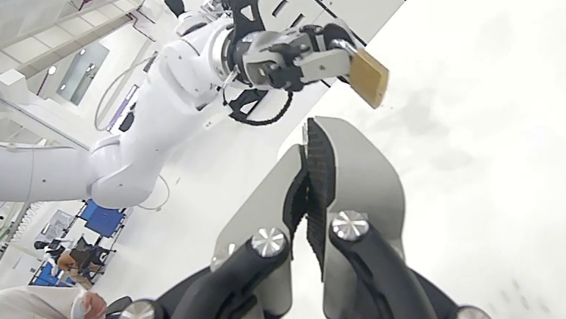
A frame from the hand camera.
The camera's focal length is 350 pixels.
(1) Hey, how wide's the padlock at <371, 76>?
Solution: It measures about 39 mm.
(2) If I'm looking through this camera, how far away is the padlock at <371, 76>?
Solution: It's about 287 mm away.
